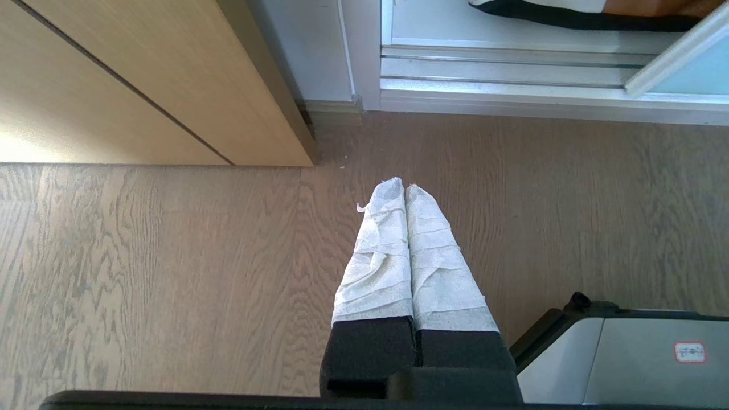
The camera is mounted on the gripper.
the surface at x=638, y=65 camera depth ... 27 inches
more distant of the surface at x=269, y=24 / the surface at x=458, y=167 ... the surface at x=458, y=167
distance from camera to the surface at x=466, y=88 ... 27 inches
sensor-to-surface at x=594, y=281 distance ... 27 inches
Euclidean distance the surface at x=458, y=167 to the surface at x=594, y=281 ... 13 inches
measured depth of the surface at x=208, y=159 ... 27 inches
